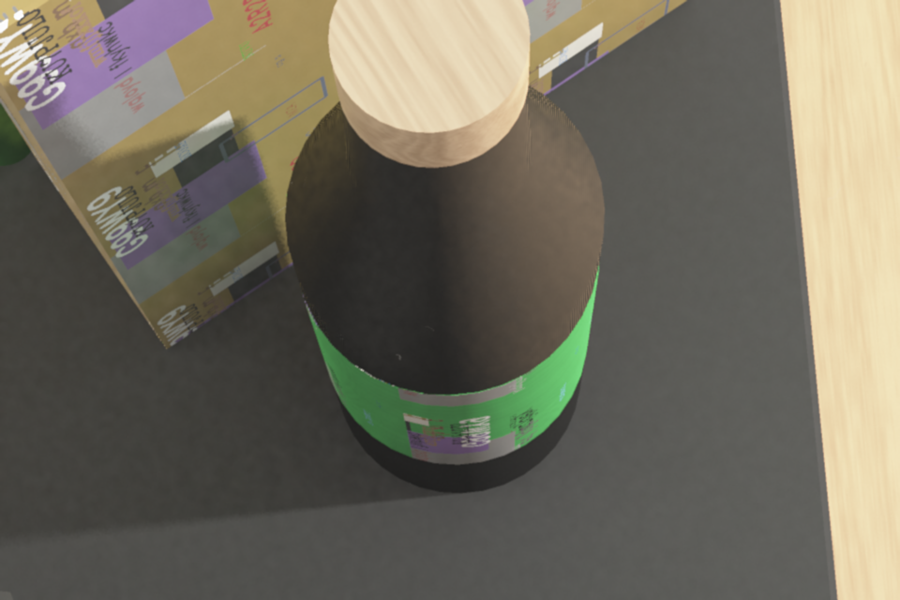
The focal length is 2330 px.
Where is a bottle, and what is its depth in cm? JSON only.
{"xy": [446, 242], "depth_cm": 39.5}
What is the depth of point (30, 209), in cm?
58.3
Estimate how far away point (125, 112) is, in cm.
42.7
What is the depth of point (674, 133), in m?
0.584
